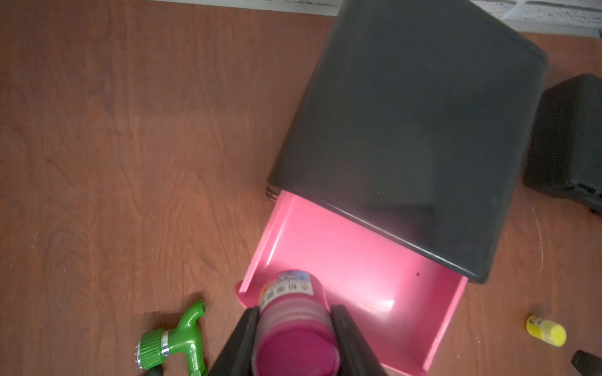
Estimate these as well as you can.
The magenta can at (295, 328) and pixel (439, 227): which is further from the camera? Of the two, the magenta can at (295, 328) and pixel (439, 227), the farther is pixel (439, 227).
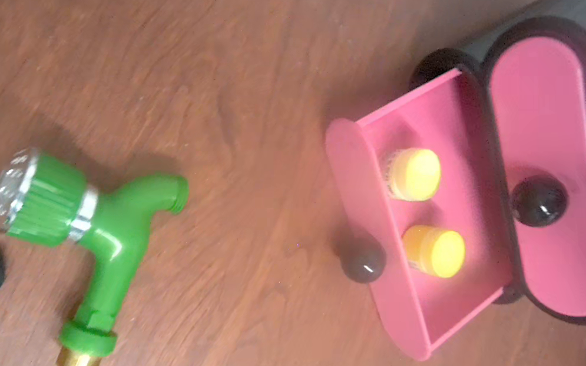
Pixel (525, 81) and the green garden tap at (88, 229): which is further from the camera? Of the two, pixel (525, 81) and the green garden tap at (88, 229), the farther is pixel (525, 81).
